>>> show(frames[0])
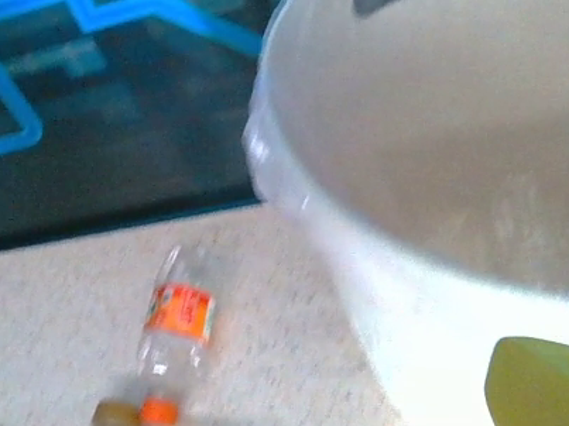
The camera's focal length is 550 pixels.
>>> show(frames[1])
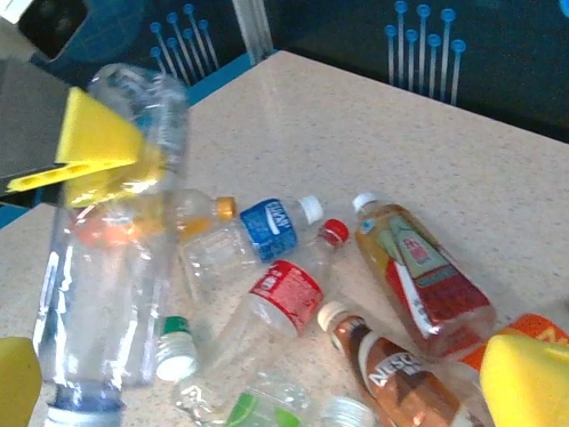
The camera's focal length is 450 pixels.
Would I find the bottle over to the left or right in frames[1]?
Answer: Right.
